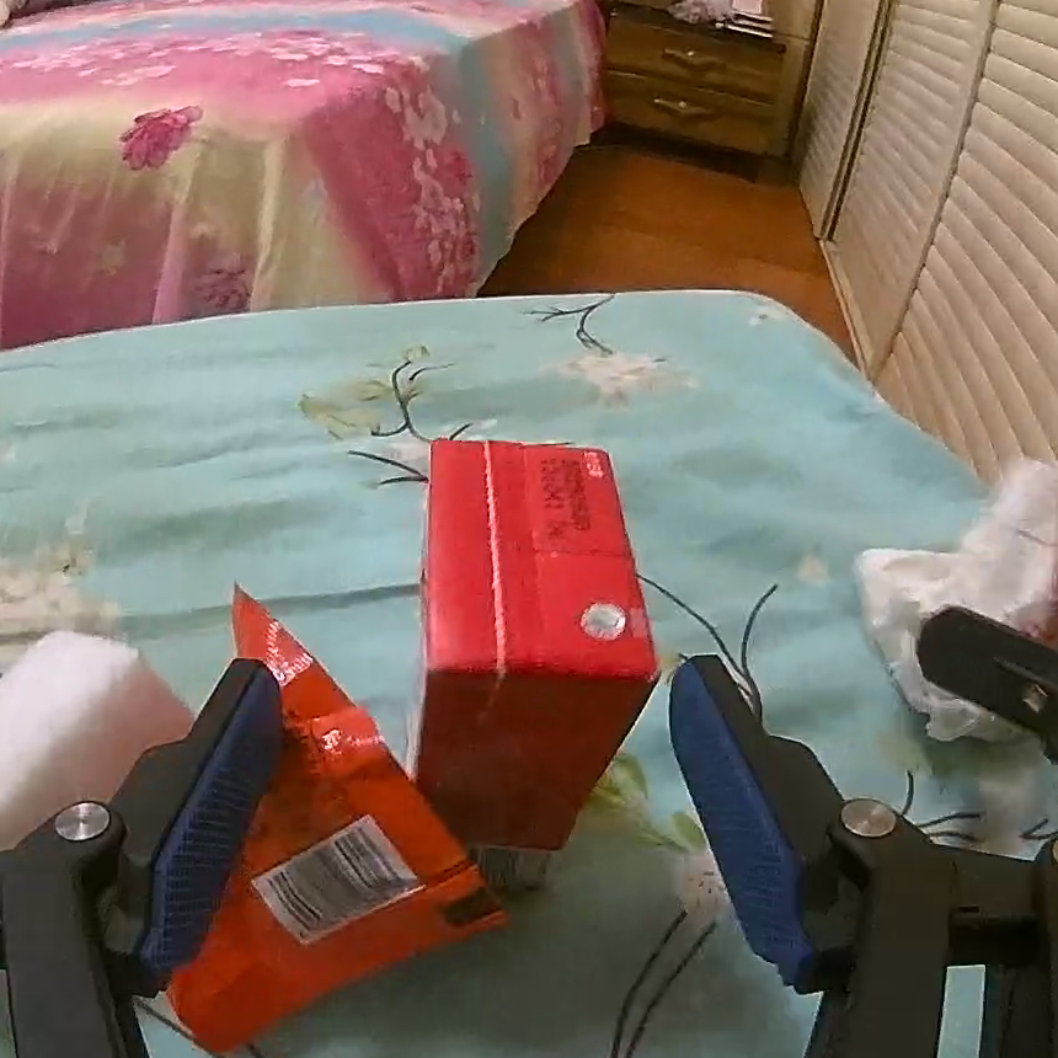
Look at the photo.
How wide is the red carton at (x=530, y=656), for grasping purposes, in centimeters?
3.1

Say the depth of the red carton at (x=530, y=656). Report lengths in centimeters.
9.9

